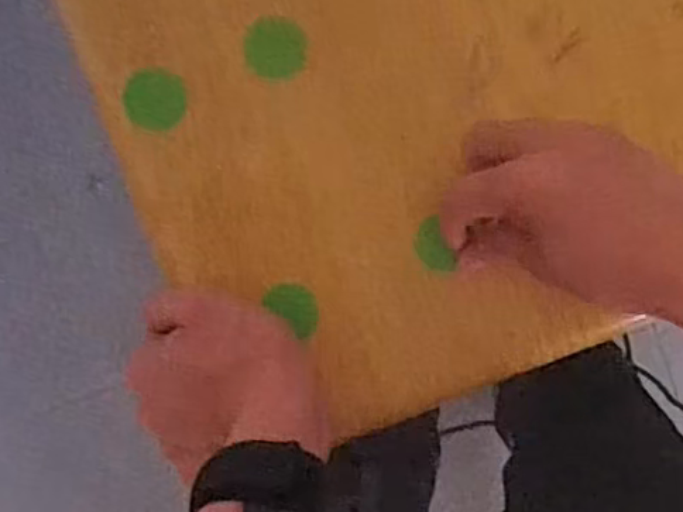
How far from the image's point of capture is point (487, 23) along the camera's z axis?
0.42 metres

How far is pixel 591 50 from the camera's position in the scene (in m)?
0.42

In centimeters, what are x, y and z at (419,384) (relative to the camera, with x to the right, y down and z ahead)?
(3.9, 6.4, 43.0)

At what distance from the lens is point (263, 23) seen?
41.7 cm

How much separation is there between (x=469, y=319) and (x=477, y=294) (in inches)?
0.53

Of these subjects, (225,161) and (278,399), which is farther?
(225,161)

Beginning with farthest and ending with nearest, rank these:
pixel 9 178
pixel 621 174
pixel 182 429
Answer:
pixel 9 178, pixel 182 429, pixel 621 174

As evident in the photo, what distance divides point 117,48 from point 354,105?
0.369 ft

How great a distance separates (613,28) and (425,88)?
99 millimetres

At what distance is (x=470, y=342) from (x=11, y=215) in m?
0.94

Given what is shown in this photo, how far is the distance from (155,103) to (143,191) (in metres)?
0.04

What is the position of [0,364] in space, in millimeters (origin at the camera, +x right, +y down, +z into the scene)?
(-470, 151, 1235)

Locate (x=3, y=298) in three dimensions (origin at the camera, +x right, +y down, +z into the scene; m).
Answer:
(-0.463, 0.059, 1.226)

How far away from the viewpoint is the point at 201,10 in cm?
41.5

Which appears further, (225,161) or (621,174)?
(225,161)

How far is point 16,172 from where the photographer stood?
1196mm

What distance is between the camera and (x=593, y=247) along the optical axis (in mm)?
341

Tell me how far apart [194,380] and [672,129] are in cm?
26.3

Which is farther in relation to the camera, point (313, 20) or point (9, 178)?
point (9, 178)

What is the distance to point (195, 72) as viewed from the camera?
41.4cm

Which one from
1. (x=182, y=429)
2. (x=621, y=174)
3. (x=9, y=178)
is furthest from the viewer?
(x=9, y=178)

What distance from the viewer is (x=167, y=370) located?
0.41m

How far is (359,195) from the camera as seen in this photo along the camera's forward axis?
41.9 cm
